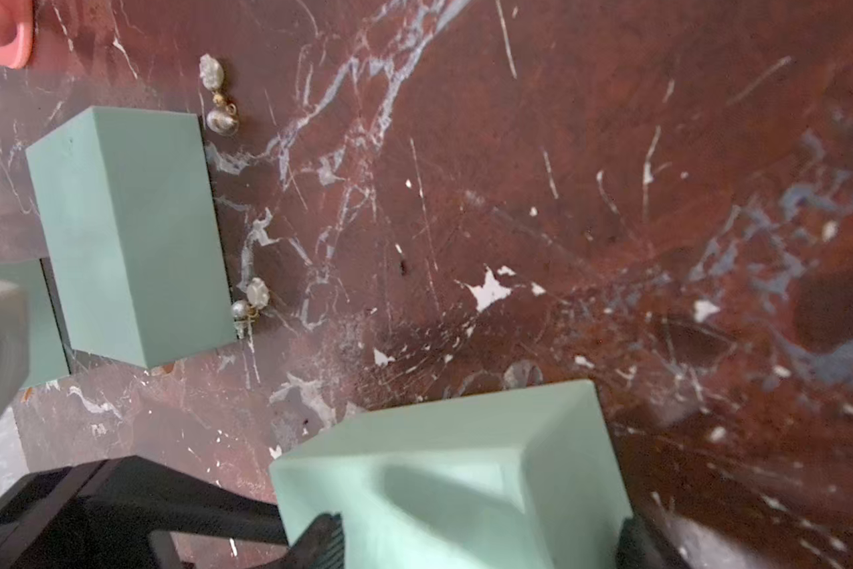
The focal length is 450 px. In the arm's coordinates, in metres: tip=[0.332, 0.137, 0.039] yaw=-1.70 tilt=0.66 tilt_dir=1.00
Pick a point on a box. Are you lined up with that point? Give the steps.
Box: pixel (457, 499)
Spot straight below the gripper: (478, 533)
Offset right in the image ≈ -0.001 m
Offset up in the image ≈ 0.010 m
Image right, in the arm's axes = (cos(yaw), sin(yaw)) = (cos(-1.70), sin(-1.70)) = (-0.129, -0.992)
Image up, in the arm's axes = (-sin(yaw), cos(yaw)) = (0.992, -0.129)
Move = offset right × image right + offset up × image up = -0.001 × (-0.129, -0.992) + 0.010 × (0.992, -0.129) = (0.010, 0.000) m
Goal = tip + move = (0.332, 0.137) + (0.010, 0.000) = (0.342, 0.137) m
Length of the move = √(0.010² + 0.000²) = 0.010 m
Lined up (within 0.02 m)? 0.010 < 0.02, so yes
